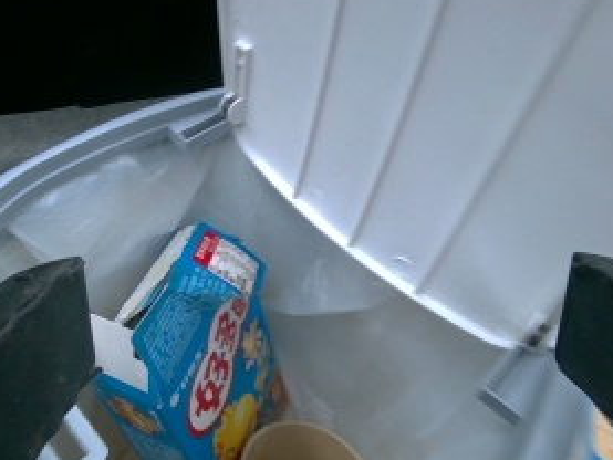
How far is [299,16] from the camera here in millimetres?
165

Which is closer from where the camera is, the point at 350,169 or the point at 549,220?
the point at 549,220

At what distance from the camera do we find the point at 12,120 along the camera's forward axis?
1.292 metres

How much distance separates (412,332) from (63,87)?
52.43 inches

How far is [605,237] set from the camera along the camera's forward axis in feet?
0.427

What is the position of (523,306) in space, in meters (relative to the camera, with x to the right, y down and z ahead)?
(0.069, 0.024, 0.157)

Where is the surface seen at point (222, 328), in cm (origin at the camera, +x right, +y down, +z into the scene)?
(-3.7, 4.3, 20.6)

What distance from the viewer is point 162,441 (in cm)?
19.4

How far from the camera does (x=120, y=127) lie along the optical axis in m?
0.184

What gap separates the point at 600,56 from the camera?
11.1 cm

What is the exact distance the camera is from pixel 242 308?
0.215 meters

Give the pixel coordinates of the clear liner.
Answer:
(89, 206)

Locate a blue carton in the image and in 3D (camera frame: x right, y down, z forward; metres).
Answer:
(195, 368), at (-0.046, 0.057, 0.194)

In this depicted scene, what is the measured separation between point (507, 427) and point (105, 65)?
1350mm

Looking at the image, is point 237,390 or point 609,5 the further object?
point 237,390

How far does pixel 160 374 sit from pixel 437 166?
12.5 centimetres

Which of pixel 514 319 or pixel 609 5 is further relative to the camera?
pixel 514 319

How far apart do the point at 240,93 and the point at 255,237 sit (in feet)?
0.242

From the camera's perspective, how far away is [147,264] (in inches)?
8.76
